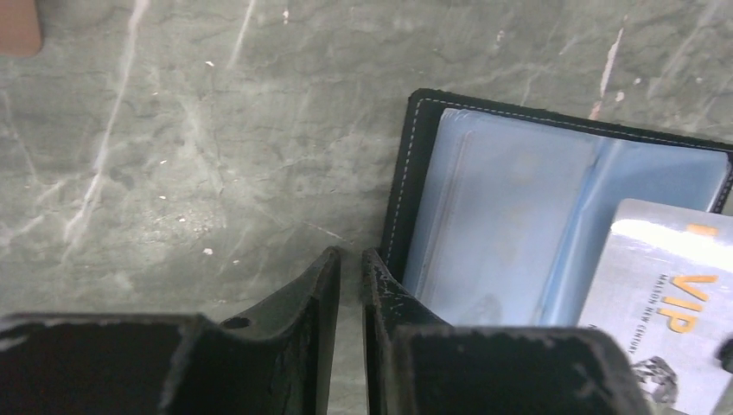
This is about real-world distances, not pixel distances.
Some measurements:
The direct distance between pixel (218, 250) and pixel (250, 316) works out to 0.073 m.
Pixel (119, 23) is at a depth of 0.115 m.
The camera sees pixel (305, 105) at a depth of 0.132 m.
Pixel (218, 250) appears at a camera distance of 0.144 m.
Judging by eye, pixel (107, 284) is 0.141 m from the camera.
